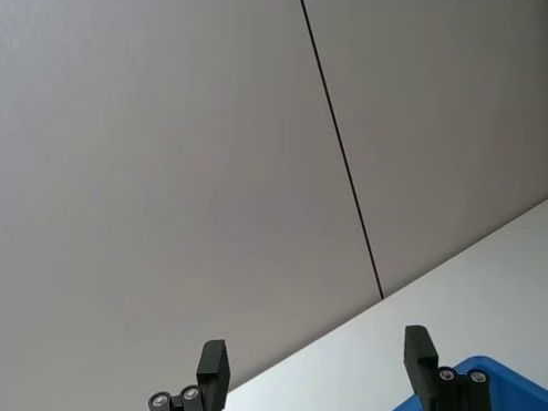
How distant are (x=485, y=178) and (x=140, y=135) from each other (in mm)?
507

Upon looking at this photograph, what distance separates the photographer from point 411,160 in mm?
589

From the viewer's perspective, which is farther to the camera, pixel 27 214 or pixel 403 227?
pixel 403 227

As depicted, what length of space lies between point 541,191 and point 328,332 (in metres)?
0.452

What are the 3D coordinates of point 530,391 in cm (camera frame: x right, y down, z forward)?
(18.6, 13.5, 30.4)

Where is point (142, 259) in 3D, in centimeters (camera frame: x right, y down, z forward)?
(-13.6, 5.6, 46.1)

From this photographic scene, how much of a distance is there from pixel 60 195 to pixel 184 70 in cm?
17.2

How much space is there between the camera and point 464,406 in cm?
14.8

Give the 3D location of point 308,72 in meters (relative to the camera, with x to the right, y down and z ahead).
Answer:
(0.041, -0.156, 0.509)

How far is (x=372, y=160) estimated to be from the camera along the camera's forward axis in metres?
0.564

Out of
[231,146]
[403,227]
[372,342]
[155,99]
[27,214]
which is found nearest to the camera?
[27,214]

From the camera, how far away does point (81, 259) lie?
0.437 meters

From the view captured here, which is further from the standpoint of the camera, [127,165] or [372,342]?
[372,342]

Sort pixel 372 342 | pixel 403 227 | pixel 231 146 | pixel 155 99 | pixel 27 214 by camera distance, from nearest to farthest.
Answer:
1. pixel 27 214
2. pixel 155 99
3. pixel 231 146
4. pixel 372 342
5. pixel 403 227

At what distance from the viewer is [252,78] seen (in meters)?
0.483

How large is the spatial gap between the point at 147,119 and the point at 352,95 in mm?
248

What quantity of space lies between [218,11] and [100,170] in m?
0.203

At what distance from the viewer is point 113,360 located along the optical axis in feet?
1.519

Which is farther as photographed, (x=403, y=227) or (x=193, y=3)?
(x=403, y=227)

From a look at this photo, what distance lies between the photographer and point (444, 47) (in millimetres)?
580

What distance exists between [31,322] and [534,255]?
0.611m

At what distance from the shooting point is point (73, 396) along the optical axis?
0.451 m

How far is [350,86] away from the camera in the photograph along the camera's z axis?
1.751 feet
